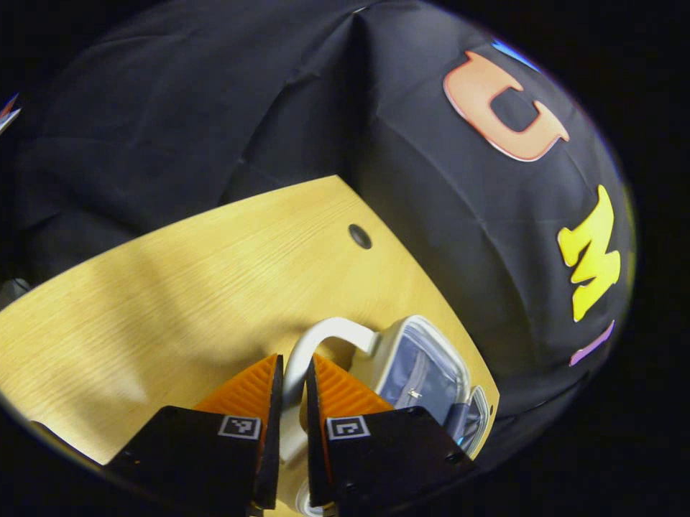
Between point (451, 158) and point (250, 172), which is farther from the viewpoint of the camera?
point (250, 172)

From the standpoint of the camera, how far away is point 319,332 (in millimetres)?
148

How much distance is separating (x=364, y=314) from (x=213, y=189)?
48.9 cm

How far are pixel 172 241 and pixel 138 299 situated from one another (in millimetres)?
71

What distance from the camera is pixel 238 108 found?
0.322m

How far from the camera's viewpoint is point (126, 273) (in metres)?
0.118

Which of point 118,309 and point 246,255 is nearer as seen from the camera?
point 118,309

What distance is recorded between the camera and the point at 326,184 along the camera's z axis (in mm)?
421

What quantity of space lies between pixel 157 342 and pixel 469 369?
634 mm

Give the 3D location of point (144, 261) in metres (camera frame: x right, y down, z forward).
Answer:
(-0.163, 0.003, 0.134)

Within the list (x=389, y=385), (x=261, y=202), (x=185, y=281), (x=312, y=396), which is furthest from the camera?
(x=261, y=202)

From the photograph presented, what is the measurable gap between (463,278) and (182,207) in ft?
2.396

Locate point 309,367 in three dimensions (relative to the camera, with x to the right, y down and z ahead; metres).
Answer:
(-0.019, 0.076, 0.124)

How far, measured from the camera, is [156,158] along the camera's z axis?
1.012 ft

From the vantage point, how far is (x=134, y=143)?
9.57 inches

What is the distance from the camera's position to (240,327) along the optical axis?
170mm

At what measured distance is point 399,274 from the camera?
0.418 m

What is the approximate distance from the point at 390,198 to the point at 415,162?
0.102 meters

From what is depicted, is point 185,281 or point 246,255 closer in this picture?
point 185,281

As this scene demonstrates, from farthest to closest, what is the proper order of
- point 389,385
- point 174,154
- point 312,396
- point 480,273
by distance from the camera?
point 480,273 → point 174,154 → point 389,385 → point 312,396

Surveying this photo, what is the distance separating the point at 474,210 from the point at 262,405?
1.586ft

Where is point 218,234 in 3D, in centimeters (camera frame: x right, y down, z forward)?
(-12.6, -2.8, 20.2)

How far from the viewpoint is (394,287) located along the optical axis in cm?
37.8
